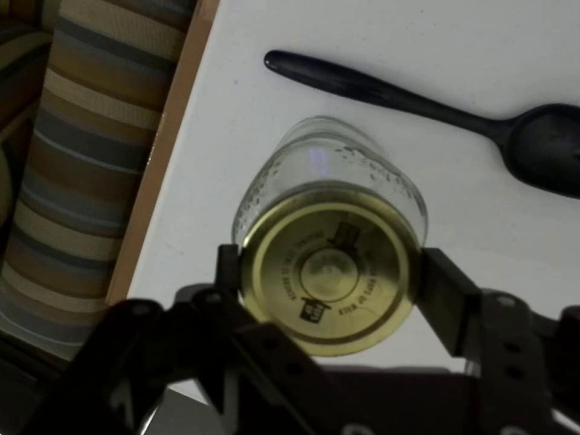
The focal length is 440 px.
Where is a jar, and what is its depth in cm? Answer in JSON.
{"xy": [330, 224], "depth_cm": 15.8}
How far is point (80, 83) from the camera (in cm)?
38.1
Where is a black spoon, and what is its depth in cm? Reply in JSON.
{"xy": [569, 148], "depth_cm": 27.5}
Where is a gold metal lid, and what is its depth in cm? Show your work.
Location: (330, 260)
Edge pixels: (259, 218), (406, 317)
Size in the image = sqrt((406 - 259)^2 + (317 - 218)^2) = 177 px
Real size ≈ 6.4 cm
Depth = focal length * real size / size in the image = 440 * 6.4 / 177 = 15.9 cm
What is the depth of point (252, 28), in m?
0.305
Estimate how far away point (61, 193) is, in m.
0.415
